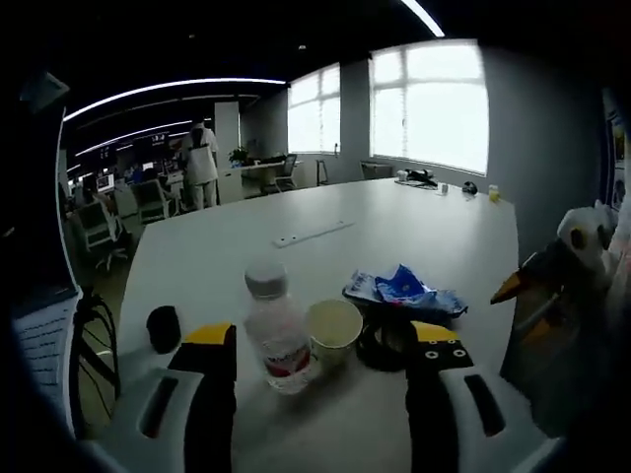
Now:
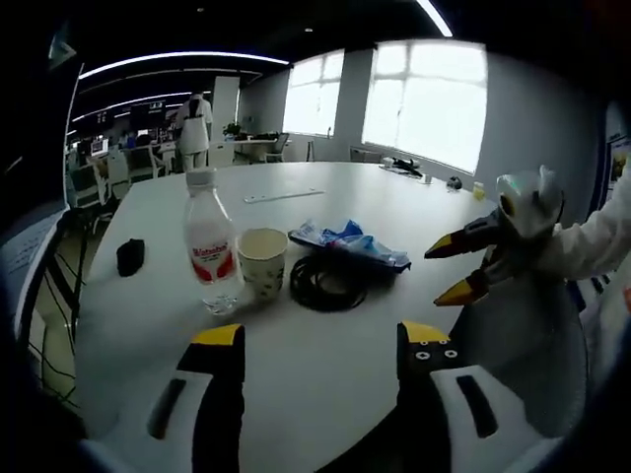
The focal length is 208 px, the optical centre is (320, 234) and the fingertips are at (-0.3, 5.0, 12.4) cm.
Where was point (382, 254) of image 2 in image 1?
[443, 305]
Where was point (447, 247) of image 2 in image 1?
[514, 289]
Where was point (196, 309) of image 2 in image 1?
[263, 392]
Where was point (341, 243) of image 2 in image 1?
[407, 302]
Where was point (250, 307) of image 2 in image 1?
[321, 379]
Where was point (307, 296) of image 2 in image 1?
[373, 356]
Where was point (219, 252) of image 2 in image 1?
[298, 353]
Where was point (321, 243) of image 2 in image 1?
[379, 299]
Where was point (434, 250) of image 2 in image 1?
[501, 295]
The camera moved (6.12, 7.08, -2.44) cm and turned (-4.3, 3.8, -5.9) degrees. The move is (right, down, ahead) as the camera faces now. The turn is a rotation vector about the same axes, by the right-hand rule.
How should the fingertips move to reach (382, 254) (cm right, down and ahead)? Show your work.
In image 1: (443, 305)
Lens distortion: too large to triangulate
Estimated depth ≈ 30.3 cm
Right of the camera ≈ 9.2 cm
Down from the camera ≈ 3.1 cm
Offset = (right, down, depth) - fingertips = (9.2, 3.1, 30.3) - (-0.3, 5.0, 12.4) = (9.5, -1.9, 17.9) cm
Is that point where the fingertips would close? no
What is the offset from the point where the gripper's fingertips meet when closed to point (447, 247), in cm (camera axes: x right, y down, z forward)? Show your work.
In image 1: (514, 289)
Lens distortion: too large to triangulate
Estimated depth ≈ 24.3 cm
Right of the camera ≈ 17.1 cm
Down from the camera ≈ 1.8 cm
Offset = (right, down, depth) - fingertips = (17.1, 1.8, 24.3) - (-0.3, 5.0, 12.4) = (17.4, -3.2, 11.9) cm
Is that point where the fingertips would close? no
